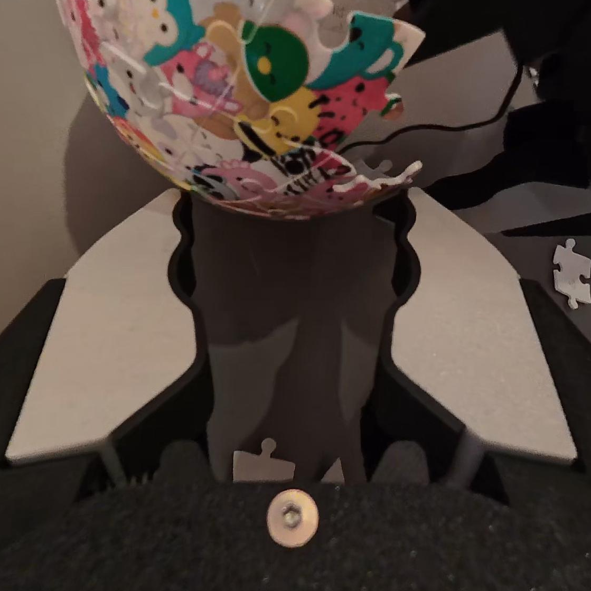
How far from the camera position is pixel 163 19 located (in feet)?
0.22

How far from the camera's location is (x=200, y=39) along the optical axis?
0.07 meters

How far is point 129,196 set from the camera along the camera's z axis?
163 mm

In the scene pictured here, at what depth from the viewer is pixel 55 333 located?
80 millimetres

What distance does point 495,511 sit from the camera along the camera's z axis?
2.15 inches

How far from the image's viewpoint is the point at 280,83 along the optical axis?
7.1cm

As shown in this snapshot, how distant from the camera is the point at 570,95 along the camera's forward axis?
9.7cm
